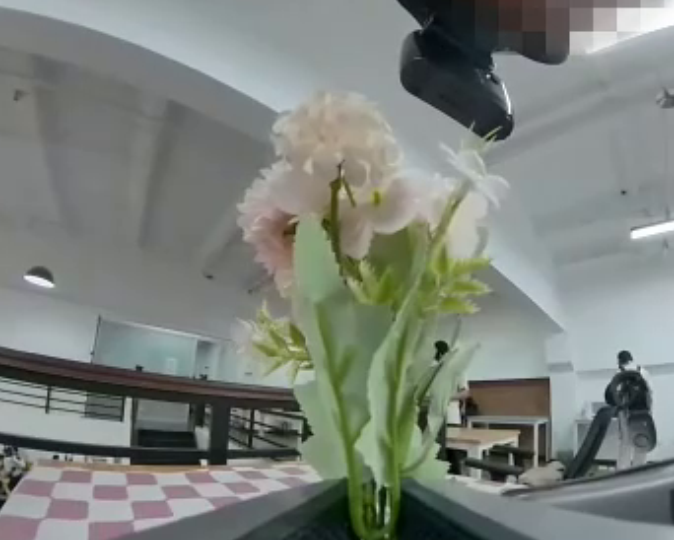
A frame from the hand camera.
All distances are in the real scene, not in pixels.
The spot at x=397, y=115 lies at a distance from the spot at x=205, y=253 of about 494.4 centimetres.
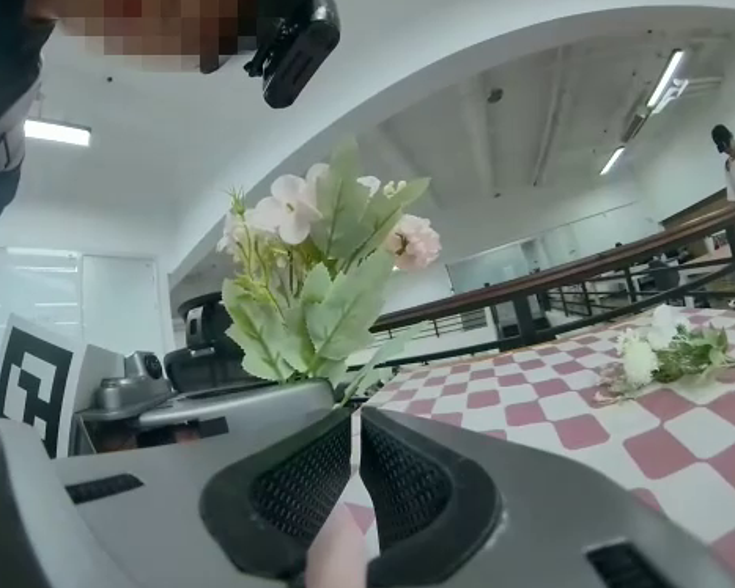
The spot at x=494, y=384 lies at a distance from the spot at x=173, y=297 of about 670.0 centimetres.
